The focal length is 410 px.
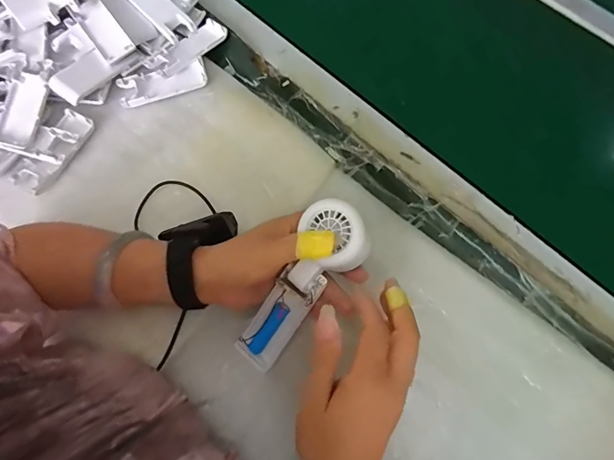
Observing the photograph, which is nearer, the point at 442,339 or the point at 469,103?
the point at 442,339

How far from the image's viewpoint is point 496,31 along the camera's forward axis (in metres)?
0.72

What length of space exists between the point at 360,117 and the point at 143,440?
38.6cm

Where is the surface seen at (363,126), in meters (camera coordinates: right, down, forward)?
(0.069, -0.126, 0.482)

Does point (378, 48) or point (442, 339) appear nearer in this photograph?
point (442, 339)

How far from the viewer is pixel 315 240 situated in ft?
1.05

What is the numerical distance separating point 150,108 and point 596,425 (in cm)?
57.4

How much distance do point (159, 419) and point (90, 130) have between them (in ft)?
1.06

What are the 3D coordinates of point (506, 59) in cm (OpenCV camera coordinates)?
(37.9, -32.5, 73.7)

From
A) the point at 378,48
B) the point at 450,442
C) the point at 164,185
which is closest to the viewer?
the point at 450,442

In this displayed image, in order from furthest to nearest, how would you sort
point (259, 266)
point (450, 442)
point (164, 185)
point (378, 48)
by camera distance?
1. point (378, 48)
2. point (164, 185)
3. point (450, 442)
4. point (259, 266)

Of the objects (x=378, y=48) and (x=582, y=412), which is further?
(x=378, y=48)

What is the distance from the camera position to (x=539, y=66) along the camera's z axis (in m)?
0.72

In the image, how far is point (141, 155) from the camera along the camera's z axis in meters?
0.47

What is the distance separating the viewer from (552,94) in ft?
2.38

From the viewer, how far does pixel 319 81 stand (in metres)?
0.50

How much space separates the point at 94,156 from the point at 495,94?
705mm

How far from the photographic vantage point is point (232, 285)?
341 millimetres

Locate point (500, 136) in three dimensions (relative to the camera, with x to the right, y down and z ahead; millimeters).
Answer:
(387, -188, 788)

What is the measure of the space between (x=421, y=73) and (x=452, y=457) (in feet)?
2.21

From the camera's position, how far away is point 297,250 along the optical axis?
1.061ft

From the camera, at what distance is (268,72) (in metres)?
0.50

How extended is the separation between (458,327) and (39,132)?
0.50m
